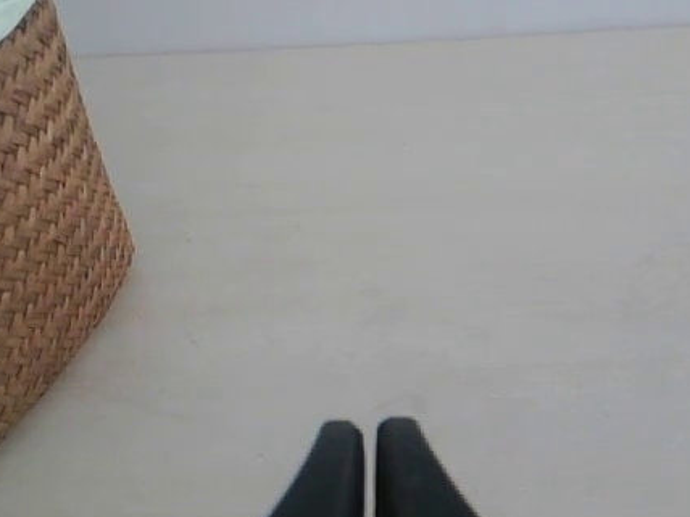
What's the 3D distance the bare counter @ 587,231 to the spot at 318,366? Don't use digits.

seventeen centimetres

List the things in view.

A woven brown basket with a bit of pale material at its top, a pale flat surface, and two dark gripper fingers.

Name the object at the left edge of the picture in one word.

Basket

Say the depth of the bare counter @ 587,231. Don't use digits.

forty-three centimetres

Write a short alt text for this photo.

A woven brown basket stands at the left of a pale, mostly empty surface, with dark gripper tips at the bottom.

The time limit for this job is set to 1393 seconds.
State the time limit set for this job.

The time limit is 1393 seconds.

How far from the camera would you say the spot at 162,131 is? Don't use digits.

fifty-seven centimetres

So how far is the spot at 303,10 from the spot at 274,292? Don't use digits.

thirty-two centimetres

